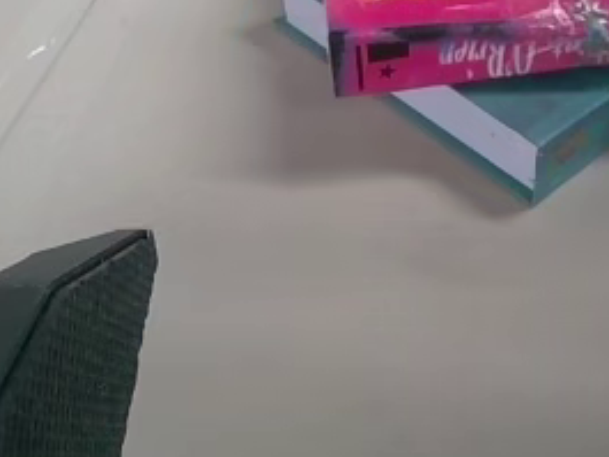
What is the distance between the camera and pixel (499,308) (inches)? Depth: 11.0 in.
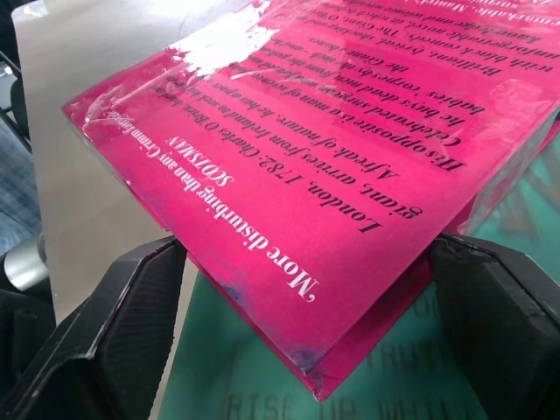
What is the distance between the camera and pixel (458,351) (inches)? Depth: 3.3 in.
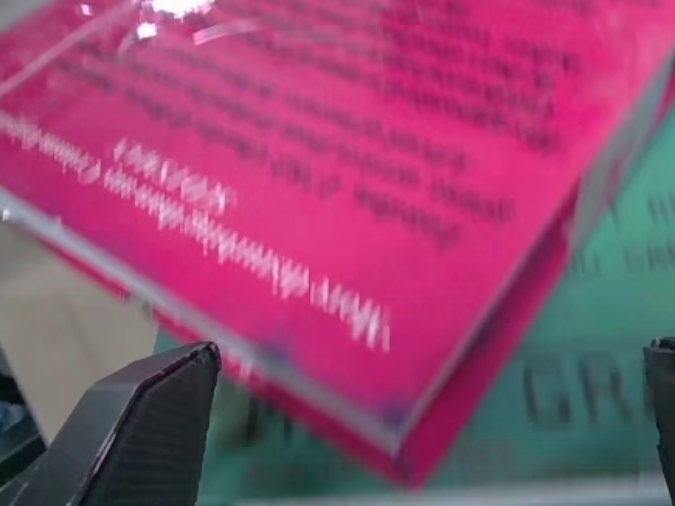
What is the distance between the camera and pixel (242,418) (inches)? Depth: 4.5 in.
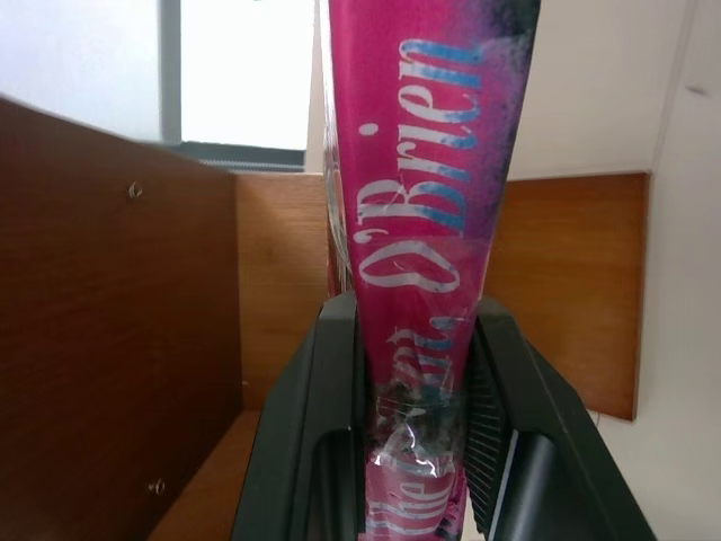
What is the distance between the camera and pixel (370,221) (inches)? Depth: 2.4 in.
